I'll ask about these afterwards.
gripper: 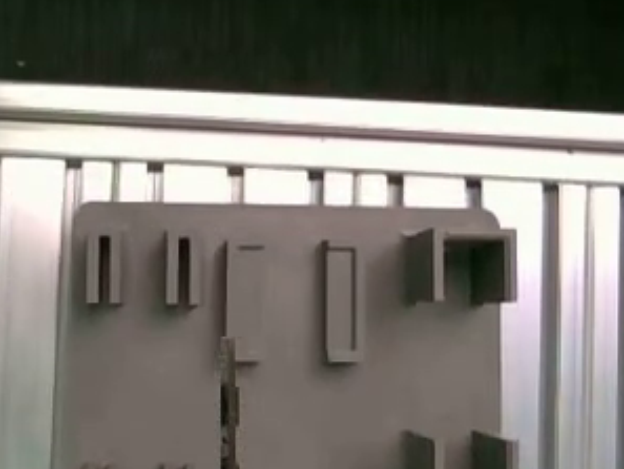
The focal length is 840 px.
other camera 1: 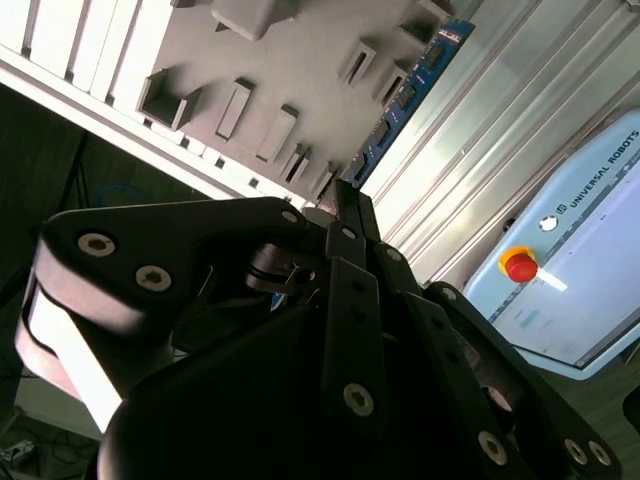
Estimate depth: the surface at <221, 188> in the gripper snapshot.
The distance between the camera and the surface at <221, 188> in the gripper snapshot comes out to 0.408 meters.

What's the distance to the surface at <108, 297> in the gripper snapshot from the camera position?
Seen from the camera, the surface at <108, 297> in the gripper snapshot lies at a depth of 0.369 meters.

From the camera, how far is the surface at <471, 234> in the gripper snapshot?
Seen from the camera, the surface at <471, 234> in the gripper snapshot lies at a depth of 0.384 meters.

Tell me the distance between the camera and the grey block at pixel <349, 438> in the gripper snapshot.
Seen from the camera, the grey block at pixel <349, 438> in the gripper snapshot lies at a depth of 0.401 meters.

